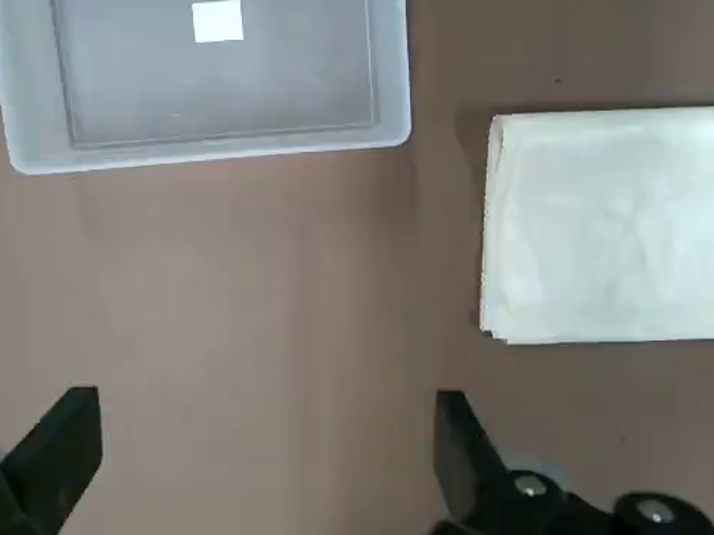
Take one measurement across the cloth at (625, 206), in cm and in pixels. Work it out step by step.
Physical size ≈ 23.2 cm
Edge pixels: (623, 111), (629, 339)
Size in pixels = √((629 - 623)² + (339 - 111)²) = 228 px
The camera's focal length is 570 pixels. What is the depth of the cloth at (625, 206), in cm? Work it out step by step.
Depth = focal length × physical size / size in pixels = 570 × 23.2 / 228 = 58.0 cm
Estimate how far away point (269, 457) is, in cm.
60.3
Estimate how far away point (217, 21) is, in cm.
53.9
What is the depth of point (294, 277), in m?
0.58
